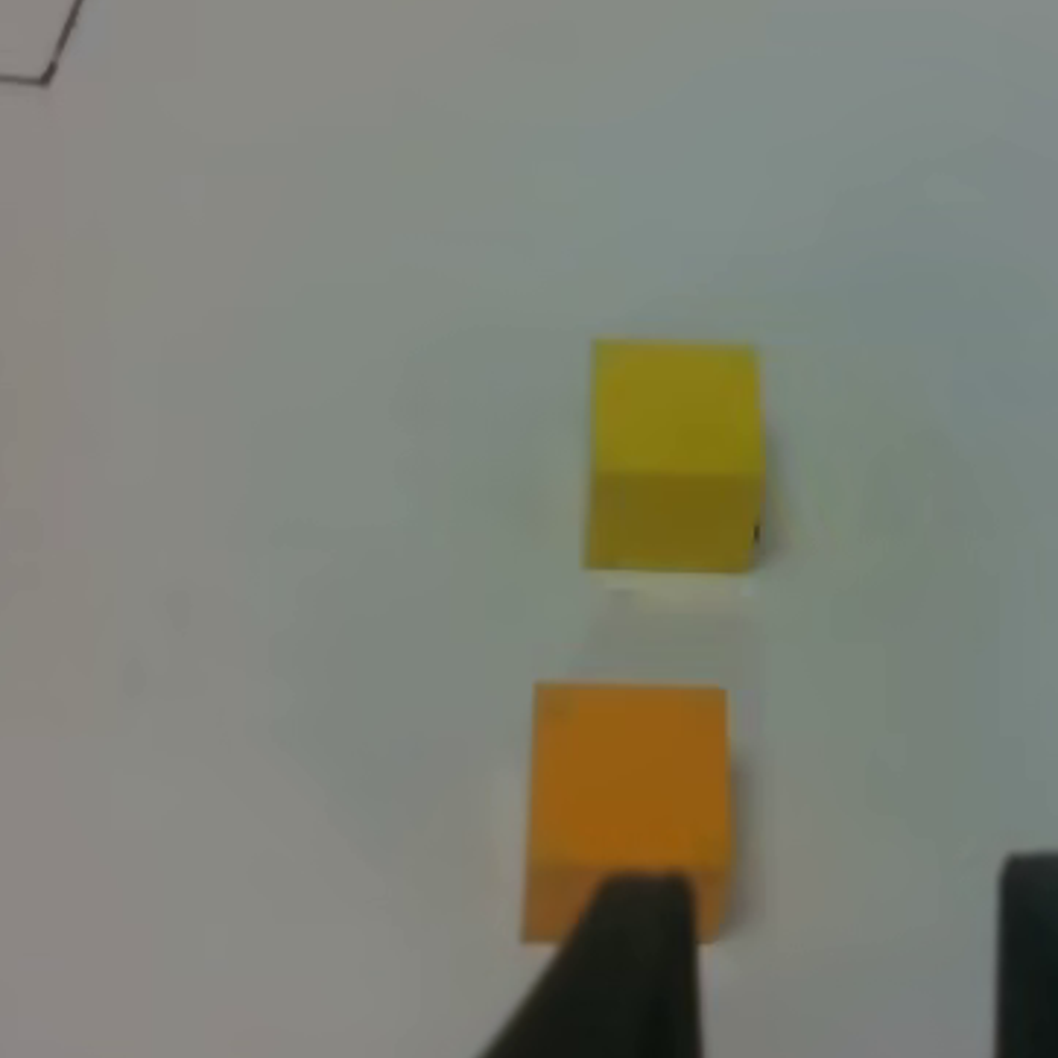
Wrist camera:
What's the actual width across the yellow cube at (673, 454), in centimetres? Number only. 3.9
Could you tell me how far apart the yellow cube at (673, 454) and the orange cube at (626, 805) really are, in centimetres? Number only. 8.8
